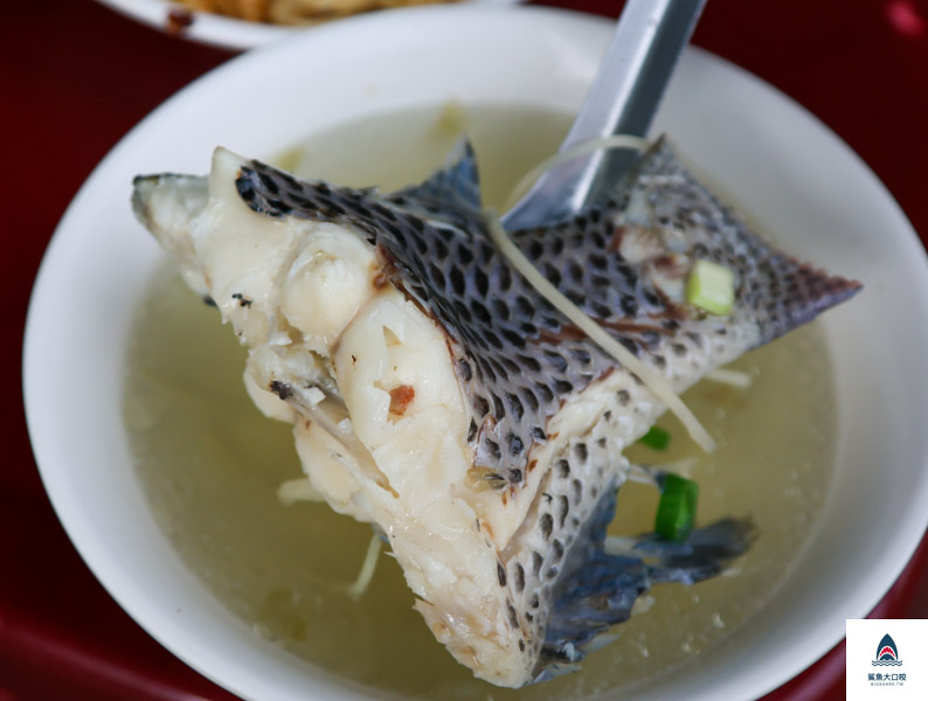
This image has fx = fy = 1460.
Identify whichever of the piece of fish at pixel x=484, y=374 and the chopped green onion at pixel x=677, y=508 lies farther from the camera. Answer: The chopped green onion is more distant.
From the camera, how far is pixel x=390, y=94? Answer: Approximately 29.1 cm.
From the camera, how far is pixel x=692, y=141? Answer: 28.3 cm or so.
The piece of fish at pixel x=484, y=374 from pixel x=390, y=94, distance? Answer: Looks like 10.5 cm.
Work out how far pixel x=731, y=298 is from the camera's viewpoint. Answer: I'd estimate 23.5 cm.
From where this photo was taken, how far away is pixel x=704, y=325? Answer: Close to 23.3 cm.
